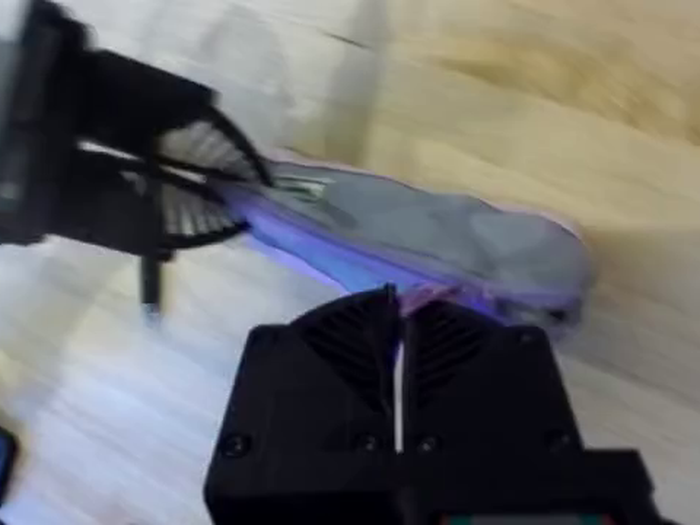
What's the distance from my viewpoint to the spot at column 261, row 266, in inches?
15.0 in.

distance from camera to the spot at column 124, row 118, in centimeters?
25.0 cm.

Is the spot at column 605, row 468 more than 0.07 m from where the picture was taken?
Yes.

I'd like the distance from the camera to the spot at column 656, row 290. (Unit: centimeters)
29.2 cm.

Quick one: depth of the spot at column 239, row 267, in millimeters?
386 mm.

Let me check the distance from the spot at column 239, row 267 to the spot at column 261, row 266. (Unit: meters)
0.017 m.

